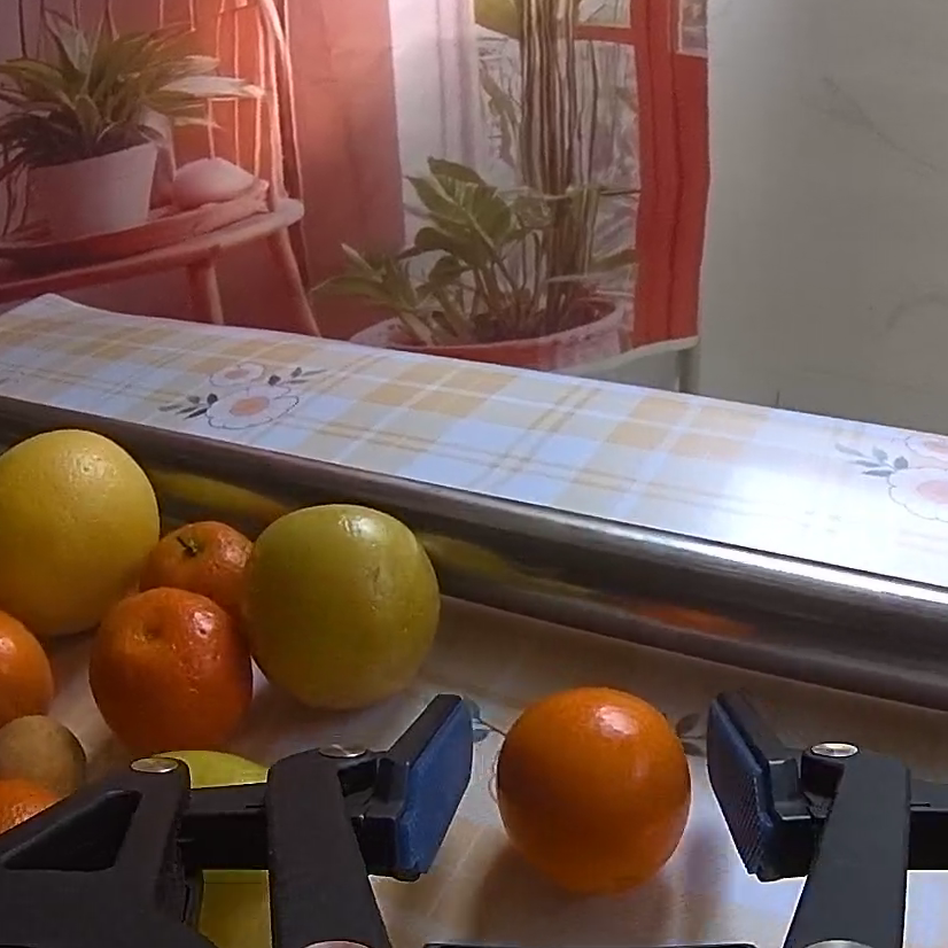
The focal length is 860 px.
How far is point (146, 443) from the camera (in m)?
0.25
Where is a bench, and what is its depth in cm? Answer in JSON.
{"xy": [783, 494], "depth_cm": 27.1}
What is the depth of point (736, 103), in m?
1.10
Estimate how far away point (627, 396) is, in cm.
33.7
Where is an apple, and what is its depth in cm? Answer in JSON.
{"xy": [342, 605], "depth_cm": 17.3}
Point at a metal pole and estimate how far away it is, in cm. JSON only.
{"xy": [744, 580], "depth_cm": 19.0}
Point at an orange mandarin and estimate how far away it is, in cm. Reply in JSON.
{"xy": [591, 789], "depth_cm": 13.8}
